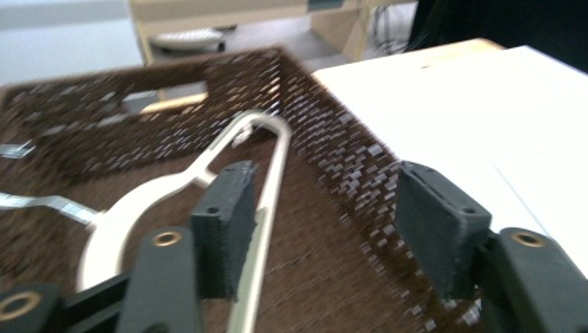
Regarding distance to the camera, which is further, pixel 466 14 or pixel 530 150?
pixel 466 14

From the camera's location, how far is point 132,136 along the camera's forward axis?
32.0 cm

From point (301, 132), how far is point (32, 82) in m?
0.251

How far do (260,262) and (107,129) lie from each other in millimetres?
205

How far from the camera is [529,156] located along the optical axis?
404 mm

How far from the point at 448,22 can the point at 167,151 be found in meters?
1.503

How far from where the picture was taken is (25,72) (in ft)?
3.470

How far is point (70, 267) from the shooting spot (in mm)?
258

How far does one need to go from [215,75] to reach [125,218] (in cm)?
17.3

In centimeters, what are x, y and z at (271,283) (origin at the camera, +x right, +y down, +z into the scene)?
(-1.9, 10.2, 25.8)

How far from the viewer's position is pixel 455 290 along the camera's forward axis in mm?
74

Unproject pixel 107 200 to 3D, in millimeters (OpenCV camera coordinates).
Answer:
(-192, 36, 308)

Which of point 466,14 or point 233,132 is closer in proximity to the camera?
point 233,132

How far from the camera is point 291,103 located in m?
0.342

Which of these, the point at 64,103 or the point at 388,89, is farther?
the point at 388,89

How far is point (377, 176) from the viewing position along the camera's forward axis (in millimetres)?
239

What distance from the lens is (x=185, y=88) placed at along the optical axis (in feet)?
4.978
